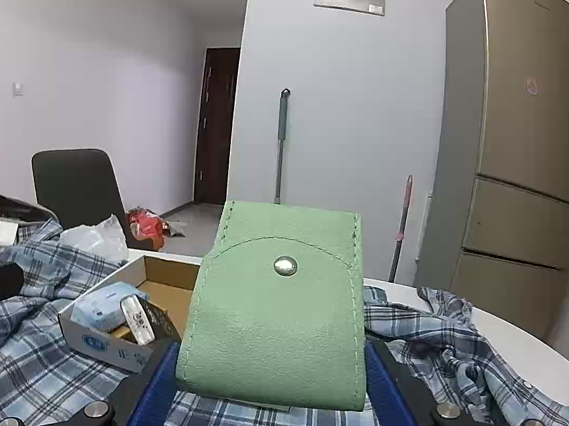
Find the true width of the green pouch.
=> That'd be about 7.1 centimeters.
Kindly provide the distance between the green pouch at 268,335 and the box at 167,282.
=> My estimate is 35.5 centimeters.
What's nearer the camera in this picture, the box at 167,282 or the green pouch?
=> The green pouch is nearer the lens.
